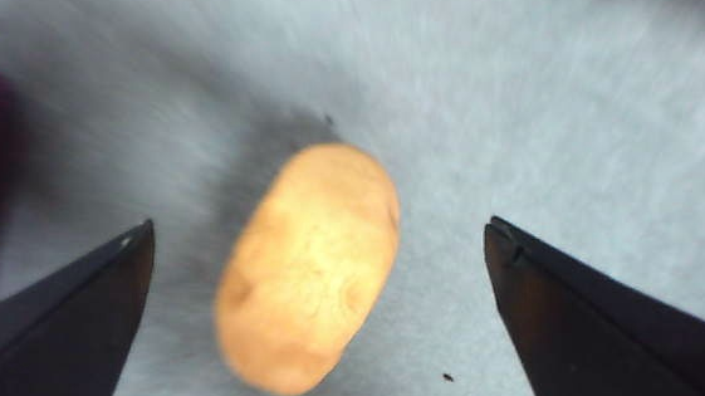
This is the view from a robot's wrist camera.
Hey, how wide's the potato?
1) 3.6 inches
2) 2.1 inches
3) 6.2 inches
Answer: 2
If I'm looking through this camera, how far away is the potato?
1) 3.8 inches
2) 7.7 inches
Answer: 2
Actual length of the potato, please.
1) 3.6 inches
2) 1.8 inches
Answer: 1
